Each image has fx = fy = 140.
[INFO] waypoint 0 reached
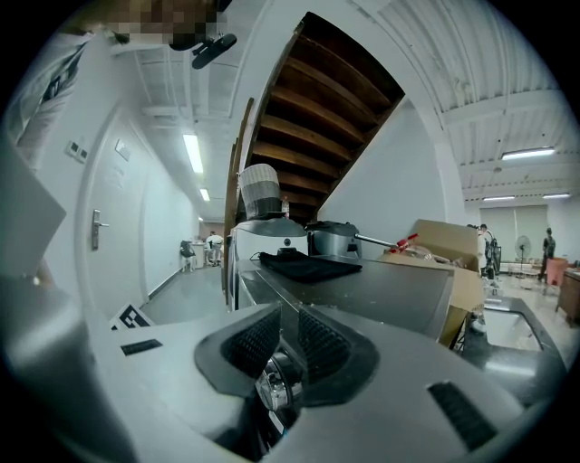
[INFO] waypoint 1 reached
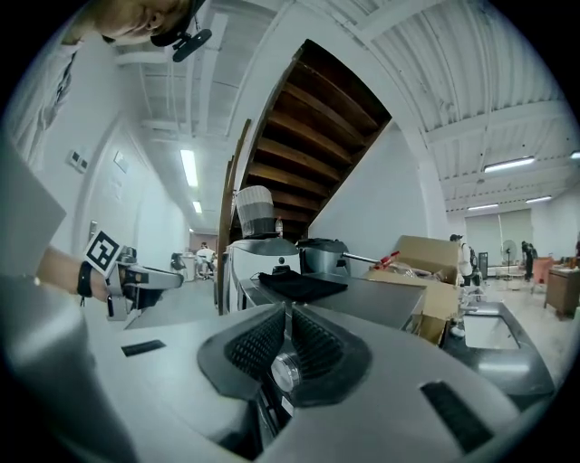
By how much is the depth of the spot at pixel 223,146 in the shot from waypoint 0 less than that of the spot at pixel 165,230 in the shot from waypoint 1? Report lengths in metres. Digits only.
0.35

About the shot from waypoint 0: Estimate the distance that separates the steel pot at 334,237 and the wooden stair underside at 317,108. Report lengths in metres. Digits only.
1.25

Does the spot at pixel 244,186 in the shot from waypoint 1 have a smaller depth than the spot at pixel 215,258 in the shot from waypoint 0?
Yes

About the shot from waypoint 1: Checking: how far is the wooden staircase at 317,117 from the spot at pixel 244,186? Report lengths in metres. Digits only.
1.03

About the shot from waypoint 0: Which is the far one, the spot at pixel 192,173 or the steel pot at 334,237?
spot at pixel 192,173

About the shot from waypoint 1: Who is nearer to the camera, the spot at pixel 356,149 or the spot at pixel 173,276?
spot at pixel 173,276

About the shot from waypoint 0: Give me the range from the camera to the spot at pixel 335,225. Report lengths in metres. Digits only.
1.32

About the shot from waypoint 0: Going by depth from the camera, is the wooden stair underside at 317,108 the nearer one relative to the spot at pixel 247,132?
Yes

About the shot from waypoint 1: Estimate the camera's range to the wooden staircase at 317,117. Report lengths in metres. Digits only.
1.08

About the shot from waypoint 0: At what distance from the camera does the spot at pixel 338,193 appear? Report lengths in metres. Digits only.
1.84

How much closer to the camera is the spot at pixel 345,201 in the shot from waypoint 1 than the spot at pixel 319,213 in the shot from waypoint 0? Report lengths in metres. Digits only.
0.41

